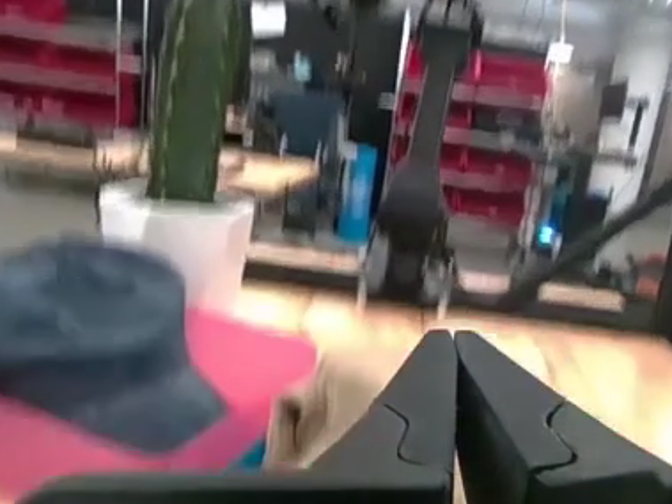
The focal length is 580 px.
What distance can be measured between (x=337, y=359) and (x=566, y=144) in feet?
15.489

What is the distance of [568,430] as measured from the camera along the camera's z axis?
6.4 centimetres

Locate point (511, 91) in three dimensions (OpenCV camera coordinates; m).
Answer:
(1.551, -1.416, 4.936)

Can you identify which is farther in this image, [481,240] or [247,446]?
[481,240]

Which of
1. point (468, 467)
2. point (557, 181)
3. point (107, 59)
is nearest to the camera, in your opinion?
point (468, 467)

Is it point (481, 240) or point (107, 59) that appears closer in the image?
point (481, 240)

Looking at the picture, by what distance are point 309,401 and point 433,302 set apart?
0.451 m

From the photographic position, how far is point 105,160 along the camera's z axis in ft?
7.237

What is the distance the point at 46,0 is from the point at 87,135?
13.135ft

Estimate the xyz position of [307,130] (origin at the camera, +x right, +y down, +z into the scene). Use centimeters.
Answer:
(-20.9, -95.1, 457.4)

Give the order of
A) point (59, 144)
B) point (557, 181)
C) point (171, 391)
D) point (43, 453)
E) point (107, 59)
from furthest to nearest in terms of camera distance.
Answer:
point (107, 59), point (557, 181), point (59, 144), point (171, 391), point (43, 453)

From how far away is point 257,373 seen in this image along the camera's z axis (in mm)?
475

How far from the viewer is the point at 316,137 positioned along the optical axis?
455.6cm

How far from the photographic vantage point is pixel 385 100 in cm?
536.7

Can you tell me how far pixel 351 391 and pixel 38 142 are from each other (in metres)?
2.207

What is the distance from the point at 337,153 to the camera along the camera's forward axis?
183.13 inches

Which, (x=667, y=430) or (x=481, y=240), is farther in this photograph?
(x=481, y=240)

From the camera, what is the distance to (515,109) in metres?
4.904

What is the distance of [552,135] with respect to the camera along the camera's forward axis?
15.769ft

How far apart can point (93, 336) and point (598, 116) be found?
5.035 m

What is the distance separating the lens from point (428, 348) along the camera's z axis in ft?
0.309

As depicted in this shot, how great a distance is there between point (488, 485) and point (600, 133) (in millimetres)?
5169

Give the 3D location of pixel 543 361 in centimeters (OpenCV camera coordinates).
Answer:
(24.1, 12.7, 64.2)
